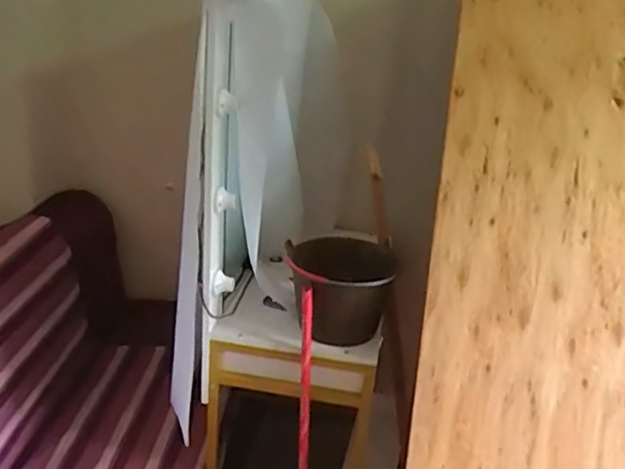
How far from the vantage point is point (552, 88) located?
135.9 cm

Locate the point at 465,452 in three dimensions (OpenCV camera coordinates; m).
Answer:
(0.316, 0.451, 1.227)

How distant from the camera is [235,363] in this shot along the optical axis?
4.692ft

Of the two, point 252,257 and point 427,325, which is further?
point 252,257

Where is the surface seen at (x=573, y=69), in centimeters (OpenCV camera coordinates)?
(60.0, -37.9, 136.5)

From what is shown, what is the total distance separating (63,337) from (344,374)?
96.1 cm

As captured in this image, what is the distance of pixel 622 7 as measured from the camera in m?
1.41

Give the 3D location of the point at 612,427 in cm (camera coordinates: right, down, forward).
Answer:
(62.2, 40.0, 122.9)

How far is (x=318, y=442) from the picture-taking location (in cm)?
195.7

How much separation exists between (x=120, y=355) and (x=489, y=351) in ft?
4.28

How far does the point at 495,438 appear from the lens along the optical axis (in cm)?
123.4

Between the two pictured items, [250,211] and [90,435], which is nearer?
[250,211]

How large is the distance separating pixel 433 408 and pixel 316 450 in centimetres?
83.7

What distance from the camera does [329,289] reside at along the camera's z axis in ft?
4.41

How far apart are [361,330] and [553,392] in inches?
17.05

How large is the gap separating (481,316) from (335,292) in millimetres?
319

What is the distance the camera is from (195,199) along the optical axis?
129.0 cm

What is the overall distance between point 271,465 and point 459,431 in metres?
0.73

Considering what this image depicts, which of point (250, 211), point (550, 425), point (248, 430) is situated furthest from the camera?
point (248, 430)

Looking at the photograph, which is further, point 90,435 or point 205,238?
point 90,435

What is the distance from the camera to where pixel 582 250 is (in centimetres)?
128.8

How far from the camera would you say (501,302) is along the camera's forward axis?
1.27 m

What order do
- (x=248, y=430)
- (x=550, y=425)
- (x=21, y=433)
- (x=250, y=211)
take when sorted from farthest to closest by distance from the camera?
(x=248, y=430) → (x=21, y=433) → (x=250, y=211) → (x=550, y=425)
